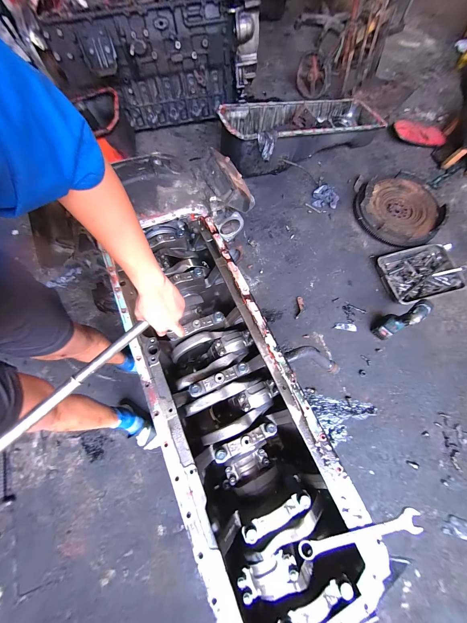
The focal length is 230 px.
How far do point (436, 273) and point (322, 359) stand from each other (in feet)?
3.348

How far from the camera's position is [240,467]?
63.8 cm

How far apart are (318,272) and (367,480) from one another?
1.007 metres

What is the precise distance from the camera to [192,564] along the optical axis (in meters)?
0.888

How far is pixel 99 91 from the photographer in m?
1.520

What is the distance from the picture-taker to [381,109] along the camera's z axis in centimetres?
173.8

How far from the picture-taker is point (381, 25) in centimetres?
166.9

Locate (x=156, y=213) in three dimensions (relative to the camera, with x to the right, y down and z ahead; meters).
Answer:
(-0.259, -0.330, 0.767)

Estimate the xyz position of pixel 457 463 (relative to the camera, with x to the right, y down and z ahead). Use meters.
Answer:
(0.977, 0.661, 0.993)

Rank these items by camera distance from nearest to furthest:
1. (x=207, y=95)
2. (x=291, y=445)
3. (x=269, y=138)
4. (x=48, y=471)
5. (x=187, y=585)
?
(x=291, y=445) < (x=187, y=585) < (x=48, y=471) < (x=269, y=138) < (x=207, y=95)

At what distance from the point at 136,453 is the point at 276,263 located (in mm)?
1183

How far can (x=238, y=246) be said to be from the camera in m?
1.022

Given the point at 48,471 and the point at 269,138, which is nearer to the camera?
the point at 48,471

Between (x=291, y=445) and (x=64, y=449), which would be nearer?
(x=291, y=445)

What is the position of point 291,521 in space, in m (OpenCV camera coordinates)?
(0.127, 0.457, 0.496)

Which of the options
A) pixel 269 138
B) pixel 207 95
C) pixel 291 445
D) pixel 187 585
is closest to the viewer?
pixel 291 445

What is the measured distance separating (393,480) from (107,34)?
2696 mm

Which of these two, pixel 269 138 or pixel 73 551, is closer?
pixel 73 551

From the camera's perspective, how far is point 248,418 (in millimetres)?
579

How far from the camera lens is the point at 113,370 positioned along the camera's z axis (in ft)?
3.778

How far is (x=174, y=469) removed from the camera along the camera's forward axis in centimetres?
51.2

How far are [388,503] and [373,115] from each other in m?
2.311

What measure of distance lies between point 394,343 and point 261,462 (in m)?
0.939
